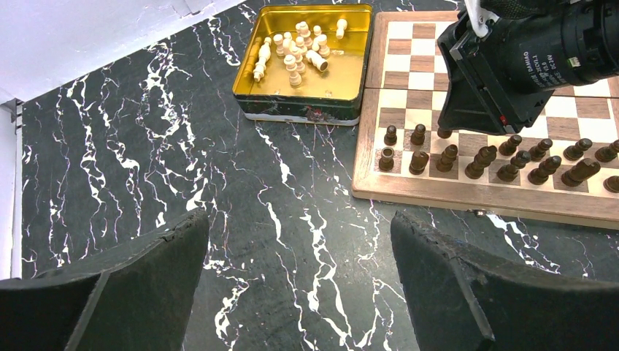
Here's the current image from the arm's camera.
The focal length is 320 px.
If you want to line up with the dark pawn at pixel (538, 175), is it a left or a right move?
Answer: I'm going with right.
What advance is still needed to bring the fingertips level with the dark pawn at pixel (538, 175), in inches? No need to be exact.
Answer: Looks like 5 inches.
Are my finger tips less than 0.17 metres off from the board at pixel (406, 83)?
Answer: Nope
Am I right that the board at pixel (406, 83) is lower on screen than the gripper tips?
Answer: Nope.
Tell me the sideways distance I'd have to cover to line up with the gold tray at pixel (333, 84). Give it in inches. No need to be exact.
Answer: Roughly 2 inches right for the gold tray at pixel (333, 84).
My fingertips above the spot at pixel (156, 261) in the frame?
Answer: Yep.
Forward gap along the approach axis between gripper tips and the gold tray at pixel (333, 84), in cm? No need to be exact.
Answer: I'd say 31 centimetres.
